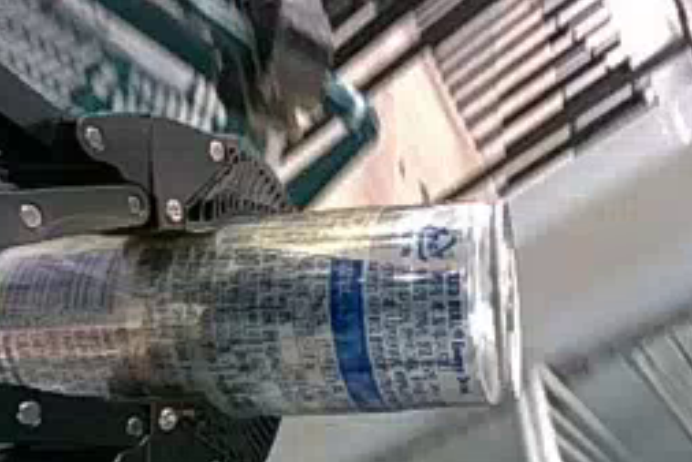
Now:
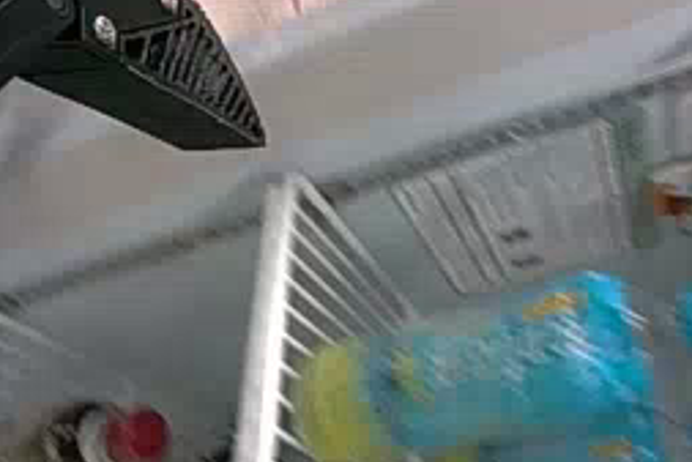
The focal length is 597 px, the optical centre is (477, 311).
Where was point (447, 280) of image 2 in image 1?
[688, 438]
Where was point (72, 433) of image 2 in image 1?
out of view
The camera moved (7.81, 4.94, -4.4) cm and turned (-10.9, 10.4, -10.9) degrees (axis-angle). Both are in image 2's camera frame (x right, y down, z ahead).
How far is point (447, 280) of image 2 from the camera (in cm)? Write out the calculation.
Same point in image 1: (688, 438)
Lens distortion: small
Without the rotation = (688, 438) rotated by (10.9, -10.4, 10.9) degrees = (554, 345)
Parallax in x = 554 - 447 = 107 px
Pixels from centre = 554 - 477 = 77 px
Depth = (focal length * move right - pixels from centre * move ahead) / parallax = (597 * 7.81 - 77 * (-4.4)) / 107 = (4662.57 - (-338.8)) / 107 = 5001.37 / 107 = 46.7 cm
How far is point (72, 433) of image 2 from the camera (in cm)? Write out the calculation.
Same point in image 1: out of view, so can't triangulate
Depth by eye: about 36.9 cm
